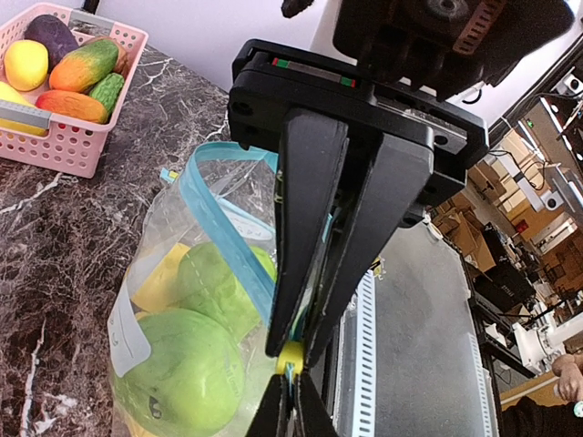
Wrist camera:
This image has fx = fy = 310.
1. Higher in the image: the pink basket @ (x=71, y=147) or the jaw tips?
the pink basket @ (x=71, y=147)
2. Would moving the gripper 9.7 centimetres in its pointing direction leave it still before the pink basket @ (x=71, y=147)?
yes
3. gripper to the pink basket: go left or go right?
left
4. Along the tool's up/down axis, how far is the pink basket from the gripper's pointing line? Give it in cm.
4.8 centimetres up
